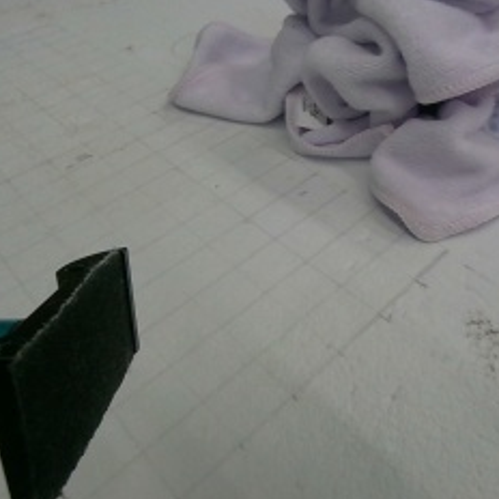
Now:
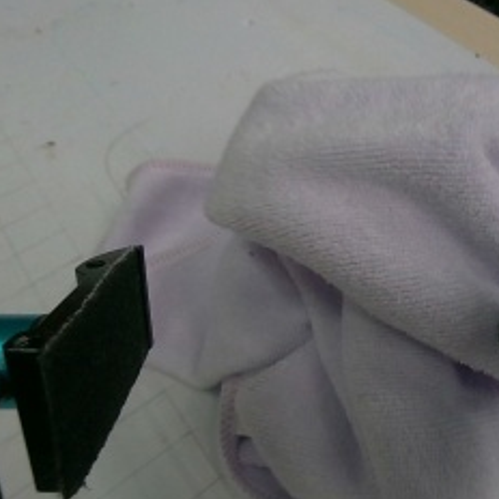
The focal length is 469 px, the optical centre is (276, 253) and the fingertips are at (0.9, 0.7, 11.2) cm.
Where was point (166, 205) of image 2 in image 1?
[225, 50]
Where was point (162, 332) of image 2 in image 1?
[235, 102]
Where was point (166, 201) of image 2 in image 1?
[225, 47]
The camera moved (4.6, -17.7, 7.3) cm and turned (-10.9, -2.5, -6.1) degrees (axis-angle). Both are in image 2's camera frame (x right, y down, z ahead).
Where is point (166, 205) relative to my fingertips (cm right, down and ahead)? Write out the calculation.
In image 1: (225, 50)
Lens distortion: small
With the camera's turn undone = (225, 50) rotated by (10.9, 2.5, 6.1) degrees = (270, -70)
Parallax in y = -70 − 205 = -275 px
Pixels from centre = -70 − 253 = -323 px
Depth = (focal length × move down − pixels from centre × move ahead) ÷ parallax = (469 × (-17.7) − (-323) × 7.3) ÷ (-275) = (-8301.3 − (-2357.9)) ÷ (-275) = -5943.4 ÷ (-275) = 21.6 cm
Right of the camera = (x − centre x) × depth ÷ focal length = (166 − 276) × 21.6 ÷ 469 = -5.1 cm
Down from the camera = (y − centre y) × depth ÷ focal length = (205 − 253) × 21.6 ÷ 469 = -2.2 cm
Offset = (right, down, depth) − fingertips = (-5.1, -2.2, 21.6) − (0.9, 0.7, 11.2) = (-6.0, -2.9, 10.4) cm
Between the fingers? no
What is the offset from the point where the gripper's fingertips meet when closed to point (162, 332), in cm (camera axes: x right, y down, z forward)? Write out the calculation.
In image 1: (235, 102)
Lens distortion: small
With the camera's turn undone = (235, 102) rotated by (10.9, 2.5, 6.1) degrees = (276, -6)
Parallax in y = -6 − 332 = -338 px
Pixels from centre = -6 − 253 = -259 px
Depth = (focal length × move down − pixels from centre × move ahead) ÷ parallax = (469 × (-17.7) − (-259) × 7.3) ÷ (-338) = (-8301.3 − (-1890.7)) ÷ (-338) = -6410.6 ÷ (-338) = 19.0 cm
Right of the camera = (x − centre x) × depth ÷ focal length = (162 − 276) × 19.0 ÷ 469 = -4.6 cm
Down from the camera = (y − centre y) × depth ÷ focal length = (332 − 253) × 19.0 ÷ 469 = 3.2 cm
Offset = (right, down, depth) − fingertips = (-4.6, 3.2, 19.0) − (0.9, 0.7, 11.2) = (-5.5, 2.5, 7.8) cm
Between the fingers? no
